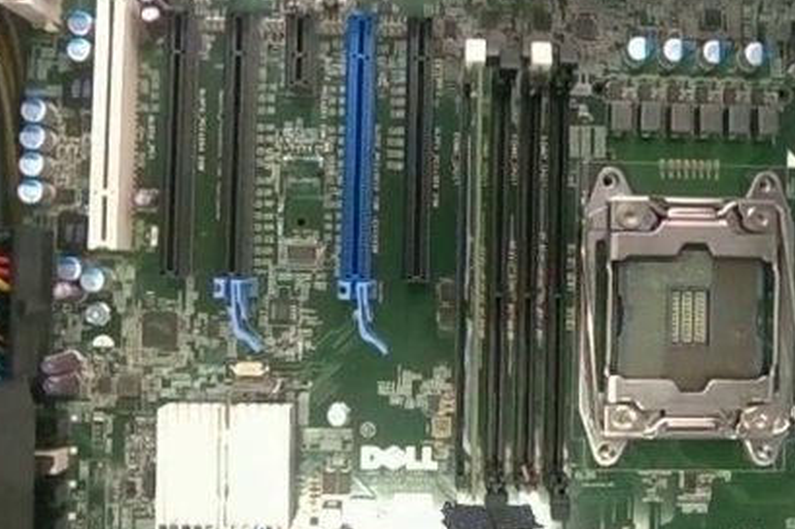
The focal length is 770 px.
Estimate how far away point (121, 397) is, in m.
0.262
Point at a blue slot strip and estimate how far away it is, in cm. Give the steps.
Location: (352, 284)
Endpoints: (351, 16), (363, 339)
Size in pixels = √((363 - 351)² + (339 - 16)²) = 323 px
Real size ≈ 10.8 cm
Distance = focal length × real size / size in pixels = 770 × 10.8 / 323 = 25.7 cm
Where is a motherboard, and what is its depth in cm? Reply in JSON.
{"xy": [490, 199], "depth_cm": 26.7}
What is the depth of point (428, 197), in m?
0.267
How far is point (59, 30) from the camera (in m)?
0.263
